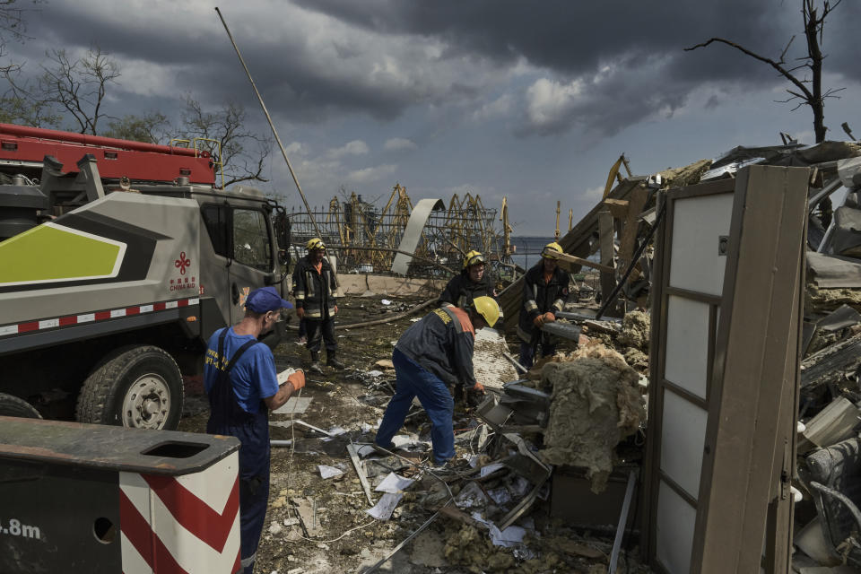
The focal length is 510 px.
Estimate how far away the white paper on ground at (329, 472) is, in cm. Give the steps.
Edge pixels: (318, 472), (344, 472)
Actual size: about 22.2 cm
Apparent size = 344 - 318 = 26 px
Depth = focal length * actual size / apparent size = 510 * 22.2 / 26 = 435.5 cm
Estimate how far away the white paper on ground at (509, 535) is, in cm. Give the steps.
Edge pixels: (489, 534), (525, 534)
Actual size: about 24.8 cm
Apparent size = 525 - 489 = 36 px
Depth = focal length * actual size / apparent size = 510 * 24.8 / 36 = 351.3 cm
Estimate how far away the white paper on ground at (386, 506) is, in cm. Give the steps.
Edge pixels: (373, 518), (401, 492)
Actual size: about 28.8 cm
Apparent size = sqrt((401 - 373)^2 + (518 - 492)^2) = 38 px
Depth = focal length * actual size / apparent size = 510 * 28.8 / 38 = 386.5 cm
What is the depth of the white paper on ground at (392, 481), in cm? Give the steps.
Edge pixels: (374, 490), (414, 480)
Actual size: about 33.8 cm
Apparent size = sqrt((414 - 374)^2 + (490 - 480)^2) = 41 px
Depth = focal length * actual size / apparent size = 510 * 33.8 / 41 = 420.4 cm
